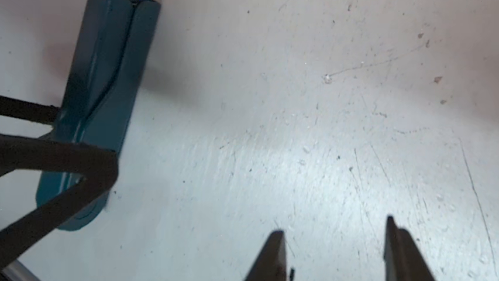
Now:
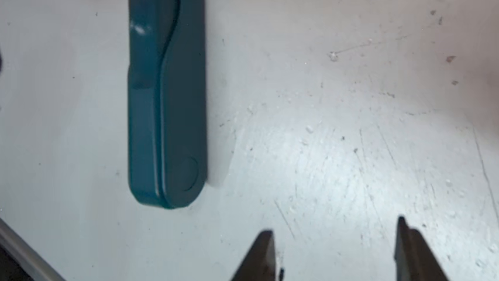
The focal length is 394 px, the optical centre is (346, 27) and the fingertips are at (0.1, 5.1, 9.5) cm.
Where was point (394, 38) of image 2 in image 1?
[385, 60]
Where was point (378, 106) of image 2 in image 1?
[371, 126]
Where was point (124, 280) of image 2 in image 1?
out of view
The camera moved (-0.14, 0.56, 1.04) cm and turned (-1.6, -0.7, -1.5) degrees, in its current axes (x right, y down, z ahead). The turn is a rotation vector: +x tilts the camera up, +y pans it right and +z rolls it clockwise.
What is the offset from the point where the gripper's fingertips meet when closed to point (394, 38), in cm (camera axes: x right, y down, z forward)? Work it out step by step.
Match in image 1: (385, 60)
Lens distortion: small, but non-square pixels can throw off triangulation
Depth: about 18.5 cm
Right of the camera = (x - centre x) * depth / focal length = (394 - 346) * 18.5 / 394 = 2.3 cm
Down from the camera = (y - centre y) * depth / focal length = (38 - 27) * 18.5 / 394 = 0.5 cm
From the fingertips = (right, down, depth) - fingertips = (2.3, 0.5, 18.5) - (0.1, 5.1, 9.5) = (2.2, -4.6, 9.0) cm
Between the fingers? no
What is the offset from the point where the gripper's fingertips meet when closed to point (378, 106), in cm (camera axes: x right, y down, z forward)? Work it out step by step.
Match in image 1: (371, 126)
Lens distortion: small
Corrected for the turn = (371, 126) rotated by (1.6, 0.7, 1.5) degrees = (373, 115)
Parallax in y = 115 - 106 = 9 px, too small to triangulate
Depth: about 18.8 cm
Right of the camera: about 1.5 cm
Down from the camera: about 3.5 cm
From the fingertips = (right, down, depth) - fingertips = (1.5, 3.5, 18.8) - (0.1, 5.1, 9.5) = (1.4, -1.6, 9.3) cm
Between the fingers? no
